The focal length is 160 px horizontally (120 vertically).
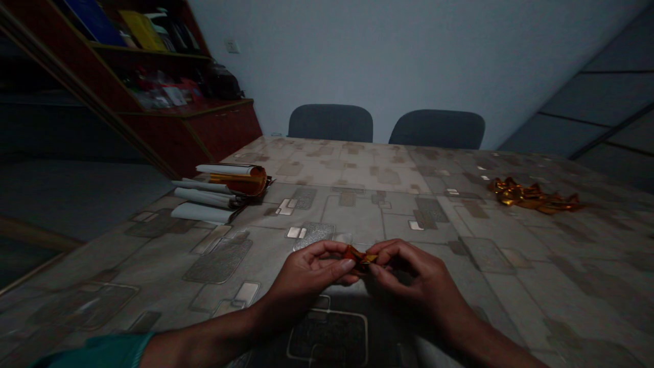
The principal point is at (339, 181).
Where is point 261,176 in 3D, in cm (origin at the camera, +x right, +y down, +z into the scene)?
(-19.0, -1.7, 39.2)

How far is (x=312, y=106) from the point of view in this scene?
0.738 m

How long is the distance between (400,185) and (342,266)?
33.2cm

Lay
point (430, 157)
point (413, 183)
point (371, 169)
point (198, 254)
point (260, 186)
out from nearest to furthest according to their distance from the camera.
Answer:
1. point (198, 254)
2. point (260, 186)
3. point (413, 183)
4. point (371, 169)
5. point (430, 157)

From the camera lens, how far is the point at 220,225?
1.028 ft

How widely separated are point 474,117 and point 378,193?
0.706m

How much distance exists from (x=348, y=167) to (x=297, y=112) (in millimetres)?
492

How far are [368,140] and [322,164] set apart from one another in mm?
355

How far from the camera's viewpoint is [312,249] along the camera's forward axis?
0.213m

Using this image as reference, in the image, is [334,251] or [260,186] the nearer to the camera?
[334,251]

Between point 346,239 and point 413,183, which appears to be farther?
point 413,183

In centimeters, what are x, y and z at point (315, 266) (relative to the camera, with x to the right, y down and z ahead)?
(-3.3, 15.4, 22.0)

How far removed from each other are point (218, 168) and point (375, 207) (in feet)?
1.252

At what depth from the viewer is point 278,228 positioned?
31.2 cm

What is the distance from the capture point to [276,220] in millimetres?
327

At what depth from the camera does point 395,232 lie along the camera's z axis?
313 mm

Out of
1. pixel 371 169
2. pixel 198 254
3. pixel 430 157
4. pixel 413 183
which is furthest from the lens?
pixel 430 157

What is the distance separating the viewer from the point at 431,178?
48.9 cm

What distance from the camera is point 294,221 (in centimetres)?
32.8

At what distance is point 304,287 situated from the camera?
0.174 metres

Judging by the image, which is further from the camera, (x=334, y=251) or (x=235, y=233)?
(x=235, y=233)

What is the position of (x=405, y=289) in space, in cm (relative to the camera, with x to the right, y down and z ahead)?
(6.8, 14.8, 16.7)

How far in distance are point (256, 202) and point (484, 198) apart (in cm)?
57.2
